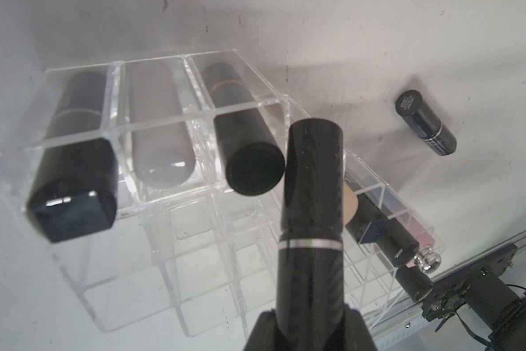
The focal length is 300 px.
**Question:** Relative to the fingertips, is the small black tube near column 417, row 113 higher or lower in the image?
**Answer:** higher

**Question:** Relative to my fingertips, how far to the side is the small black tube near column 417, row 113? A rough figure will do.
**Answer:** right: 9 centimeters

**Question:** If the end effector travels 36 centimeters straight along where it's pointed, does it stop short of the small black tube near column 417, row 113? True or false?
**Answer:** false

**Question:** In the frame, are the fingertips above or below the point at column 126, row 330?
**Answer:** above

